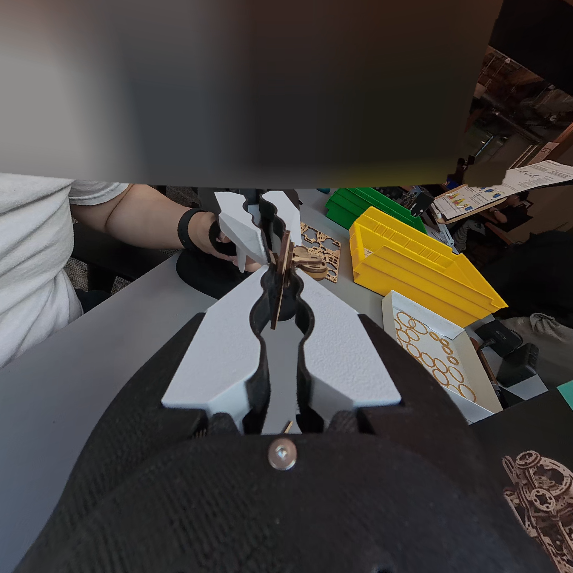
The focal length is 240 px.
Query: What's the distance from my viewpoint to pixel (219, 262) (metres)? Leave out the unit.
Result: 0.347
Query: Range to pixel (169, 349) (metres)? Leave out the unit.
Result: 0.079
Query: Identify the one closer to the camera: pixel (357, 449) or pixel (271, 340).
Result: pixel (357, 449)
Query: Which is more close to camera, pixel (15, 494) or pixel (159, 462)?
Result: pixel (159, 462)
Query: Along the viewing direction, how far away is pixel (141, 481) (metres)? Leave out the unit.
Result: 0.046
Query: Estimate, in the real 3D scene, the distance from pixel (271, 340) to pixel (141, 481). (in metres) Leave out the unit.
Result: 0.266
